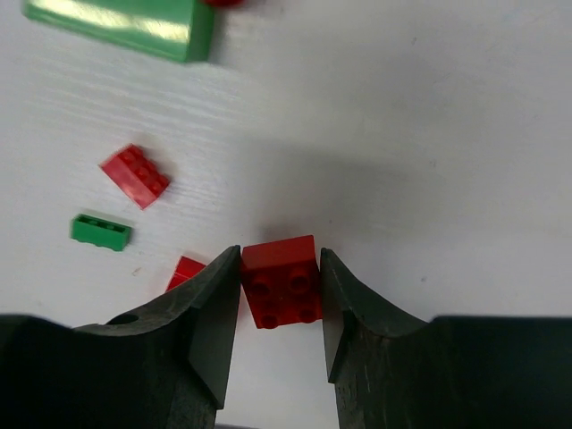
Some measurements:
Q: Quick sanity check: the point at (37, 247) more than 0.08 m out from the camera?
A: Yes
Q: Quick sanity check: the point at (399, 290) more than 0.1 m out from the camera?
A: Yes
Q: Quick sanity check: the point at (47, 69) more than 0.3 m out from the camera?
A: No
